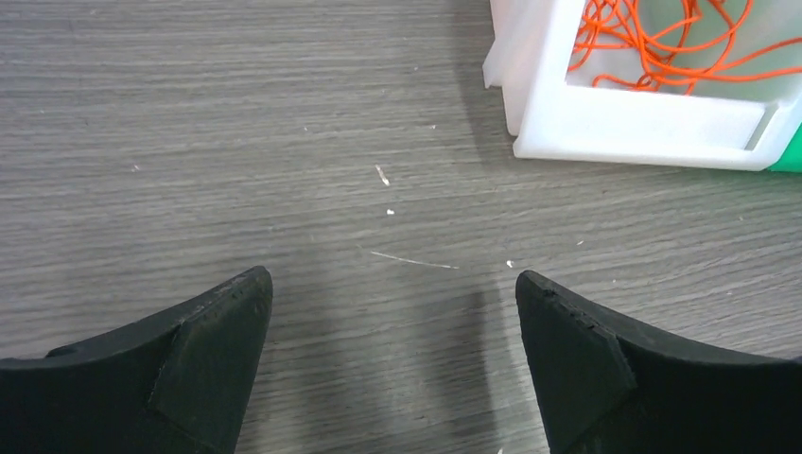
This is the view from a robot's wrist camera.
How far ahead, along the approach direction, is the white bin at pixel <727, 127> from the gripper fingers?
It's 5.6 cm.

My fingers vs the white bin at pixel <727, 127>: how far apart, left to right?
13.7 cm to the right to line up with the white bin at pixel <727, 127>.

